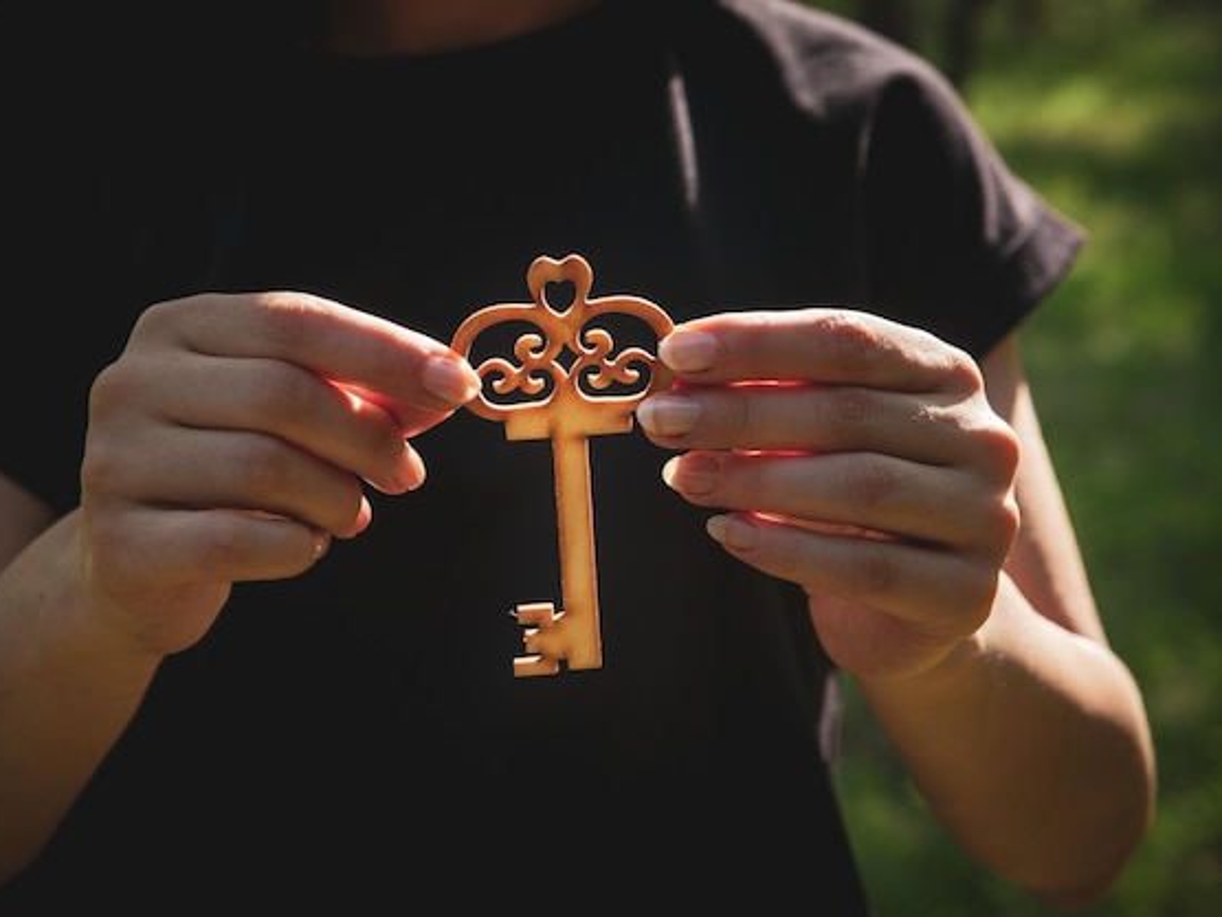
Looking at this picture, how long is the golden key in mm? -> 103
please estimate depth for the golden key
I need it in mm. -> 546
